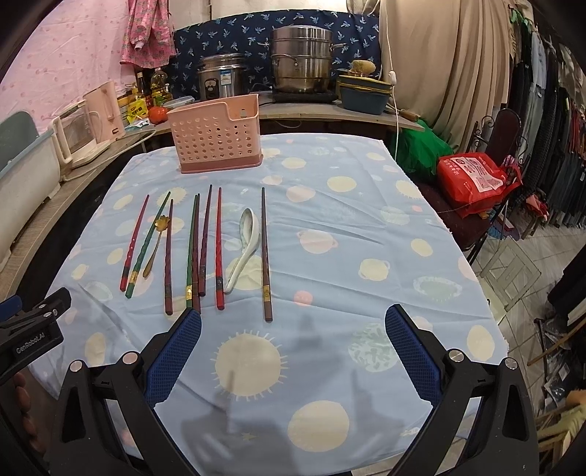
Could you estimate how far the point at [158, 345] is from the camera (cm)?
7.3

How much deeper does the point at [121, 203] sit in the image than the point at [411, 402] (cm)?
23.4

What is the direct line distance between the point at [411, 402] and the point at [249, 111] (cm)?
53.8

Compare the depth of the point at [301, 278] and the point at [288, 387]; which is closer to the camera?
point at [288, 387]

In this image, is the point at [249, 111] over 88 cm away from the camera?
no

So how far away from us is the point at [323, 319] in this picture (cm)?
21.6

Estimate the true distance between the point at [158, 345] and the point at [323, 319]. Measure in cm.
16.9

